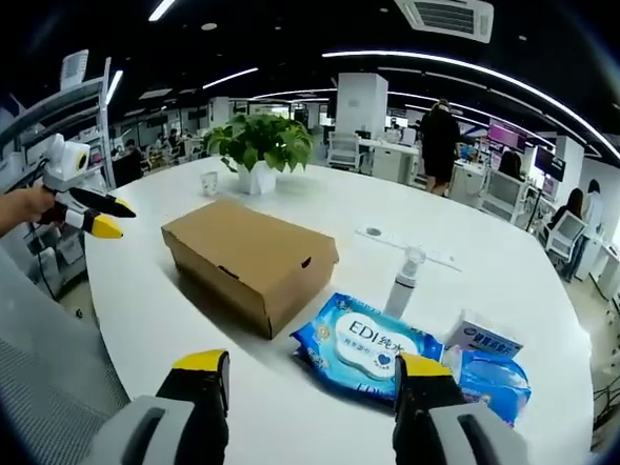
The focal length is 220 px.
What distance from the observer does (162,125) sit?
491.6 centimetres

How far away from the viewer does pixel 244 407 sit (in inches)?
7.25

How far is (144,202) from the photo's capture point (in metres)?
0.78

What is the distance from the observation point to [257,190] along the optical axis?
0.78 m

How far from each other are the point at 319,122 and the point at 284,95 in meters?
1.41

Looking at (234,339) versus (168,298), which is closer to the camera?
(234,339)

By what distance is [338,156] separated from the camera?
3.31m

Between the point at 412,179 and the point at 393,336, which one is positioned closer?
the point at 393,336

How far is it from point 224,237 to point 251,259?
0.08 m

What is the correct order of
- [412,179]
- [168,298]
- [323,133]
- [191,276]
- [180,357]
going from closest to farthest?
[180,357], [168,298], [191,276], [412,179], [323,133]

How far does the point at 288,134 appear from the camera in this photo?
665mm

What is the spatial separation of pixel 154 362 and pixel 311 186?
2.619 ft

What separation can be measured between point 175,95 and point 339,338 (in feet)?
24.38

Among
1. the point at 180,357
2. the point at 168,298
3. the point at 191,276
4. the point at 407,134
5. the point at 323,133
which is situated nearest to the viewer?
the point at 180,357

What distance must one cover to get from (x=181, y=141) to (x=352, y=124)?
4408 millimetres

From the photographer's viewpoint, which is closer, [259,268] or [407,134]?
[259,268]

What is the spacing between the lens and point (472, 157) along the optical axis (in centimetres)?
425.6

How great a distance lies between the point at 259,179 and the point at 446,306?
0.68 meters

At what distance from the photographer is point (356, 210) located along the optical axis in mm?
677

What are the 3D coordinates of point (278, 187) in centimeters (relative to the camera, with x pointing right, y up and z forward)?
(-12.4, 17.8, 86.4)

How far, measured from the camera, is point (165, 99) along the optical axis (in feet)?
15.23

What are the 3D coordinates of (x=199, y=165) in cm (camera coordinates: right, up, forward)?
(-78.4, 49.1, 140.3)

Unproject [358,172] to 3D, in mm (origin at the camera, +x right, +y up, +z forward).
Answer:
(757, 961, 3365)
